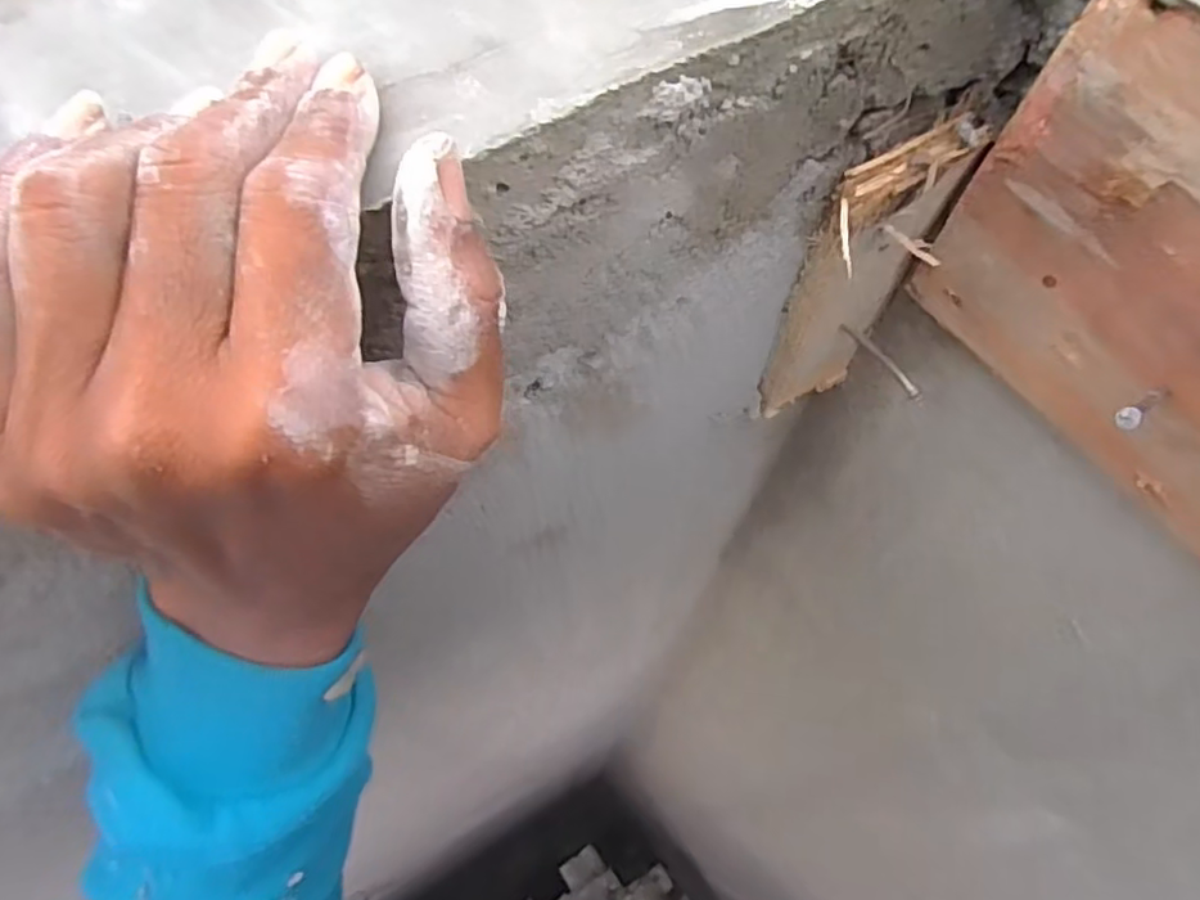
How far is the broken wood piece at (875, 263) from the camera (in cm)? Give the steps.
Edges: (955, 116), (767, 417)
Real size ~ 15.5 cm
Size in the image = sqrt((955 - 767)**2 + (417 - 116)**2) = 355 px
Focal length ~ 780 px
Depth = focal length * real size / size in the image = 780 * 15.5 / 355 = 34.1 cm
